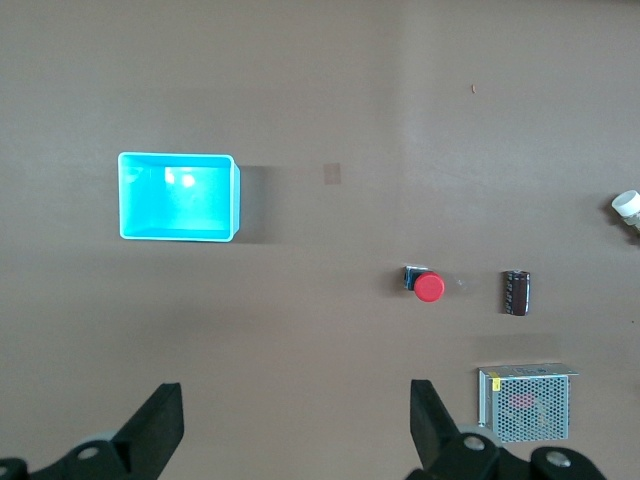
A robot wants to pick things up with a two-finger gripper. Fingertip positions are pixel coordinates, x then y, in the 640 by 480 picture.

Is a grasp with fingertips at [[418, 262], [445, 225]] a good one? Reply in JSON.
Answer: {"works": false, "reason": "finger_hits_object"}

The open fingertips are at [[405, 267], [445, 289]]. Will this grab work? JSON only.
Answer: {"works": true}

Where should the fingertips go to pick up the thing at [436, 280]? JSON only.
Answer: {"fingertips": [[409, 300], [436, 265]]}

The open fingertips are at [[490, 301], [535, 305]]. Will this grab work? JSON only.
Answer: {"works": true}

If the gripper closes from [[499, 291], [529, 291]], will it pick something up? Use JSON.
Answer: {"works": true}

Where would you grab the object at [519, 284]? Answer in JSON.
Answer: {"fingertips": [[492, 288], [535, 293]]}

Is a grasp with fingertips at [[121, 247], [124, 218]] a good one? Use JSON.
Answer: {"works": false, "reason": "finger_hits_object"}

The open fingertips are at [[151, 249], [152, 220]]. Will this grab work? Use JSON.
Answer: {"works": true}

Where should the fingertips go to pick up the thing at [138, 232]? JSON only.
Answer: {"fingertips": [[183, 148], [183, 169]]}

